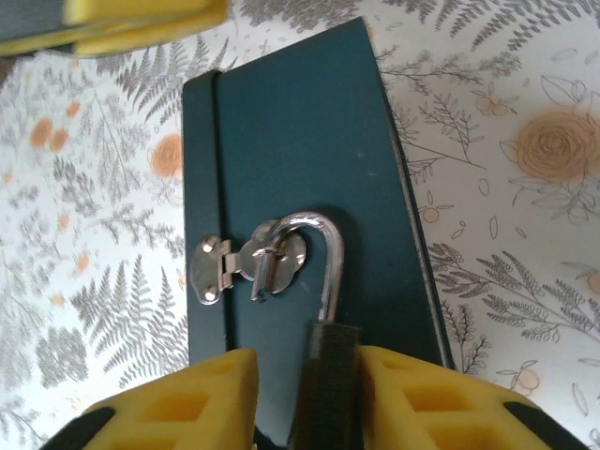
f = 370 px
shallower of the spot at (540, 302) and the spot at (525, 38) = The spot at (540, 302).
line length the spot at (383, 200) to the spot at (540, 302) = 0.139 metres.
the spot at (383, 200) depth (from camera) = 0.106 metres.
